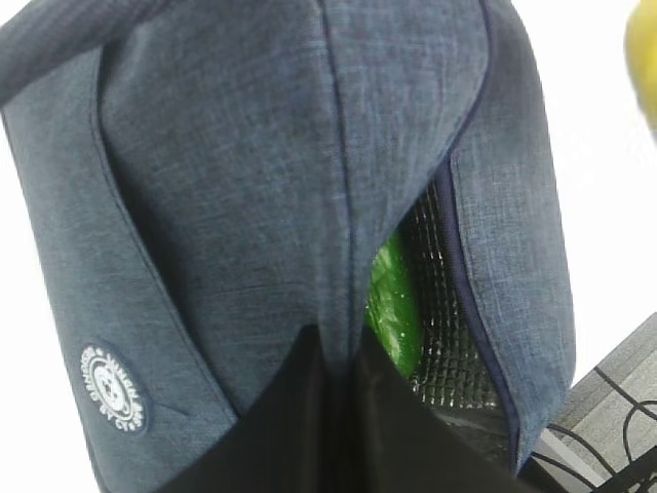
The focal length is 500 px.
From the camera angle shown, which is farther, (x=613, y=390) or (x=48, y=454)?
(x=613, y=390)

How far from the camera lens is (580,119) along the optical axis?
1.378ft

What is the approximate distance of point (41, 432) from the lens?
0.295 metres

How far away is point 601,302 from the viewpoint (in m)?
0.432

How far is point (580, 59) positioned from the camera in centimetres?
41.5

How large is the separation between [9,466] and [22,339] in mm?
73

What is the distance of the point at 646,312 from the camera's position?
0.448m

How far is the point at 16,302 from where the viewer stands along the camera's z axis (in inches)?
11.37

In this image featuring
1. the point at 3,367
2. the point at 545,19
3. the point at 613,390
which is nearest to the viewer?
the point at 3,367

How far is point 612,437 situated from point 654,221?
45.33 inches

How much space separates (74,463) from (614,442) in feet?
4.753

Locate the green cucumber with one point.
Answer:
(393, 304)

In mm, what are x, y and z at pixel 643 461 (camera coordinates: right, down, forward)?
(340, 250, 547)

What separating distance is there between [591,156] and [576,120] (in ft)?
0.110

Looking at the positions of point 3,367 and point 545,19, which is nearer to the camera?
point 3,367

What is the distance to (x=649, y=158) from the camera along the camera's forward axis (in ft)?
1.462

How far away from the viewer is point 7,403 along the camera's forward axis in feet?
0.947

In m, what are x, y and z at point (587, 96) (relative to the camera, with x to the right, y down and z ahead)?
(0.214, -0.110, 0.420)
